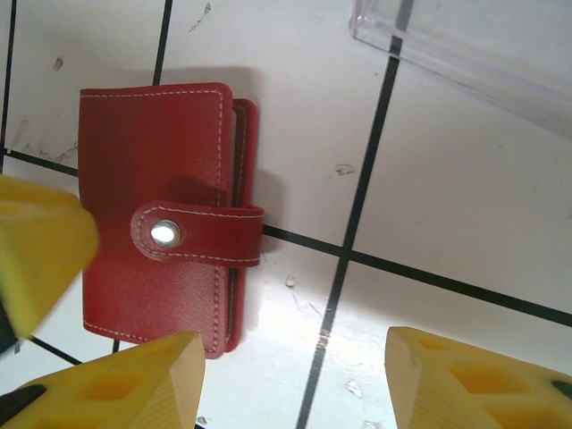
**Question:** Camera frame question: should the TCP go up or down to point at the card holder at (x=161, y=218)?
**Answer:** up

**Question:** For alignment with the card holder at (x=161, y=218), is a rightward move of the end effector required?
**Answer:** no

**Question:** Is the gripper going to be short of the card holder at (x=161, y=218) even after moving 2 inches in the direction it points?
**Answer:** no

